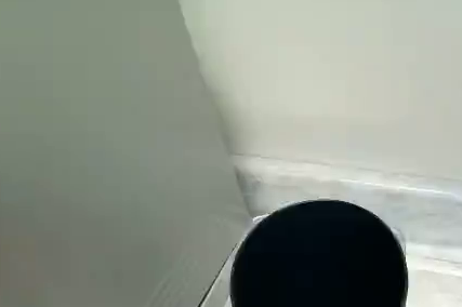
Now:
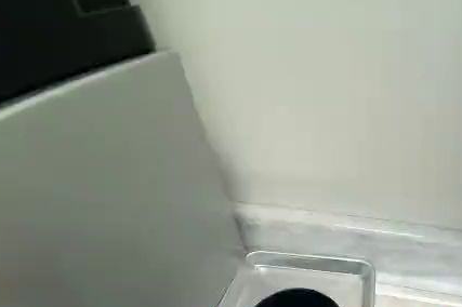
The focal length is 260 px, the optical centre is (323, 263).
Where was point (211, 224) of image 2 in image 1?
[204, 175]
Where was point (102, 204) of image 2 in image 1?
[33, 122]
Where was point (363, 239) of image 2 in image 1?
[390, 200]
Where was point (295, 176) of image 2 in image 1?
[309, 118]
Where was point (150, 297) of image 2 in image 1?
[123, 264]
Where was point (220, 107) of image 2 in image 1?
[212, 19]
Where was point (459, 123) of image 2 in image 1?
out of view
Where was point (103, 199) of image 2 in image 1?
[34, 114]
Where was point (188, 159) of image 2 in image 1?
[168, 79]
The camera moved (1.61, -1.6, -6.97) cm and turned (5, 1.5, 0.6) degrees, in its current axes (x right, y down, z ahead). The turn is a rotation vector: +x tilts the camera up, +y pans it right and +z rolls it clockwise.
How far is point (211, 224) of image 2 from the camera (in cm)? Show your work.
Same point in image 1: (204, 175)
Lens distortion: small
With the camera's turn undone = (204, 175) rotated by (-5, -1.5, -0.6) degrees = (198, 200)
Disparity in y = 200 - 224 = -24 px
Pixels from centre = 200 - 263 = -63 px
Depth = (focal length * move down - pixels from centre * move ahead) / disparity = (260 * (-1.6) - (-63) * (-6.97)) / (-24) = (-416 - 439.11) / (-24) = -855.11 / (-24) = 35.6 cm
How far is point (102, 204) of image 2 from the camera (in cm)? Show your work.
Same point in image 1: (33, 122)
Lens distortion: too large to triangulate
Depth by eye ≈ 20.6 cm
